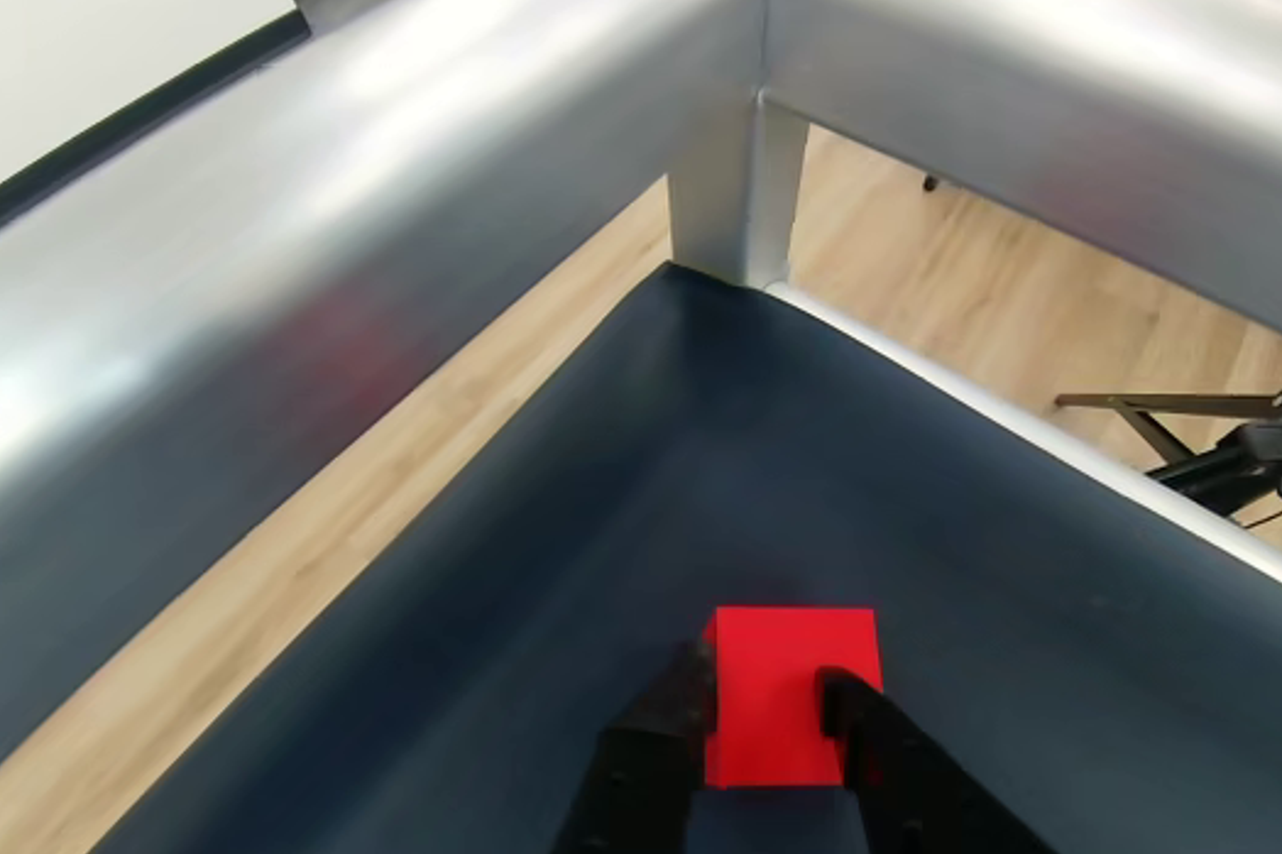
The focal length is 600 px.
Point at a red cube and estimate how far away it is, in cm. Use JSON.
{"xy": [793, 688], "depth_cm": 11.4}
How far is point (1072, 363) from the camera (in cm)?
105.0
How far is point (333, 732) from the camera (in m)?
0.126
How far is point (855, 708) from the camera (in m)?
0.104
